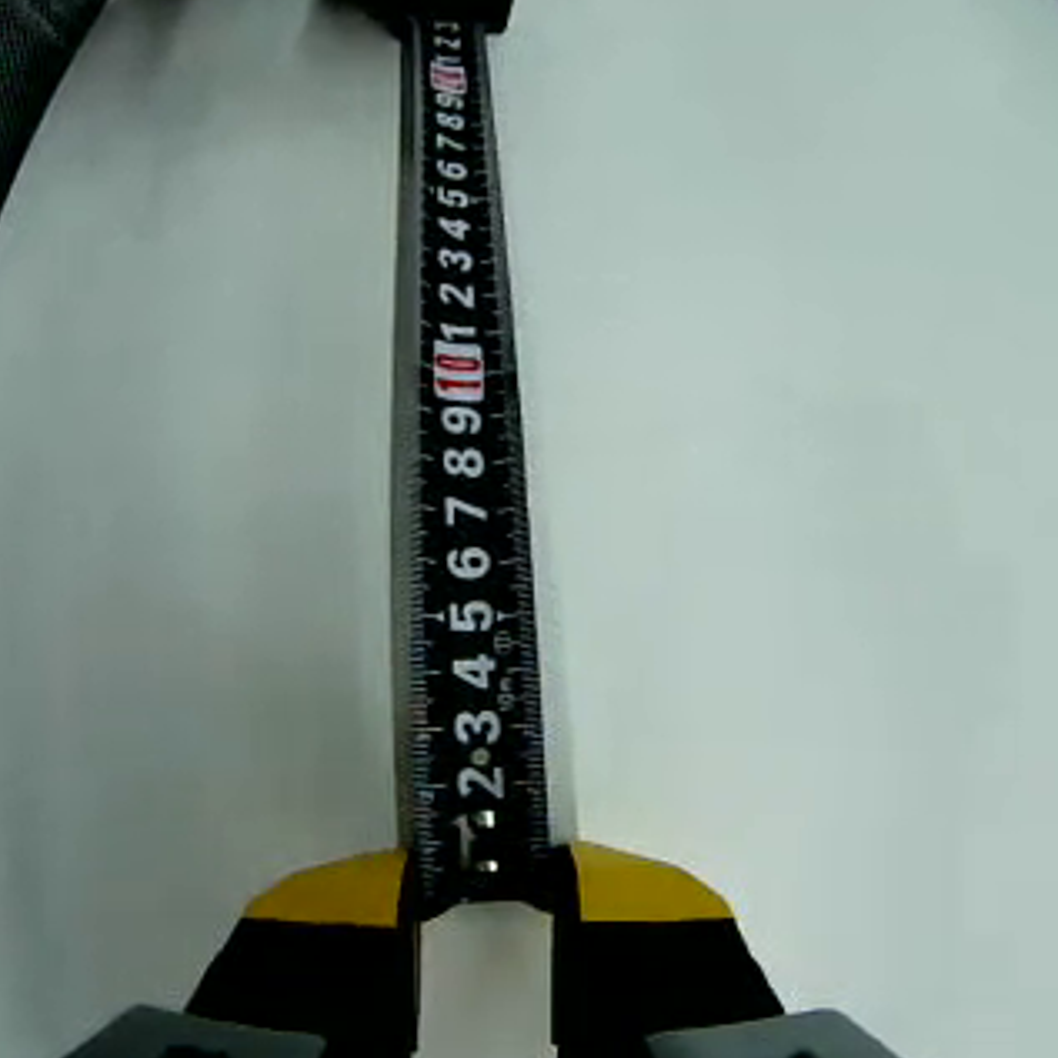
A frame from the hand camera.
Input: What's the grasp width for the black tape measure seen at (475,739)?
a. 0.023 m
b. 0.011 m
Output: a
